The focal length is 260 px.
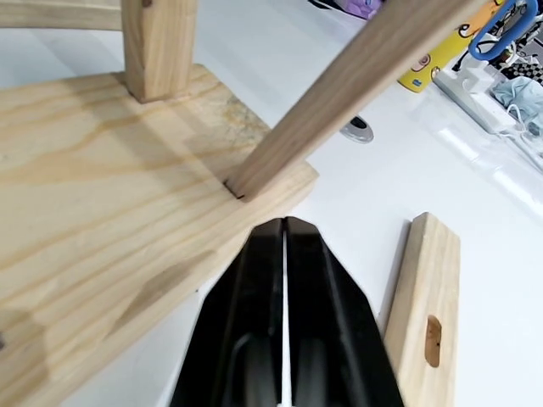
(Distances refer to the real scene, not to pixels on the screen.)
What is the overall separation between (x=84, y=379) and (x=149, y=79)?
150 millimetres

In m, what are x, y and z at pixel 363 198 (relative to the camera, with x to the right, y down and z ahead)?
(0.079, -0.015, 0.229)

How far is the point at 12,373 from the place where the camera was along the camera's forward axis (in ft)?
0.252

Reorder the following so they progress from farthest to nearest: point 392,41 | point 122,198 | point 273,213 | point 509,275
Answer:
point 509,275
point 273,213
point 122,198
point 392,41

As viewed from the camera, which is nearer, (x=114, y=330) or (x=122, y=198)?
(x=114, y=330)

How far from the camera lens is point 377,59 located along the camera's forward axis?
82 mm

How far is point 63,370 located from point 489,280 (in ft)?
0.997

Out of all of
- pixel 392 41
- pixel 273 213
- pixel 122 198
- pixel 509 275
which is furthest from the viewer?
pixel 509 275

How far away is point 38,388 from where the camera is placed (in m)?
0.079

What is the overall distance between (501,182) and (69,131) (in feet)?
1.674

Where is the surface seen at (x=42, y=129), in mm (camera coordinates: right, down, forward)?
(-114, -42, 125)

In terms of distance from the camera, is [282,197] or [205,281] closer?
[205,281]

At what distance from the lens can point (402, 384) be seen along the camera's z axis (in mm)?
129

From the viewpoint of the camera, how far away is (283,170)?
0.123 meters

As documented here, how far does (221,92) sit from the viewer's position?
0.199 metres

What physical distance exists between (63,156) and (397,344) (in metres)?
0.199

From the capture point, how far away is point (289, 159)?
0.117 m

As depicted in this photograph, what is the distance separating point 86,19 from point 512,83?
41.98 inches

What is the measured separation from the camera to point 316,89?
0.320ft

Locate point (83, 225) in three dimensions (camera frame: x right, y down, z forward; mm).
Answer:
(-80, 4, 108)

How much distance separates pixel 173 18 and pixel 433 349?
232mm

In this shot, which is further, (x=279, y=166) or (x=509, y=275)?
(x=509, y=275)

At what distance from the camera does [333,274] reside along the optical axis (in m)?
0.071
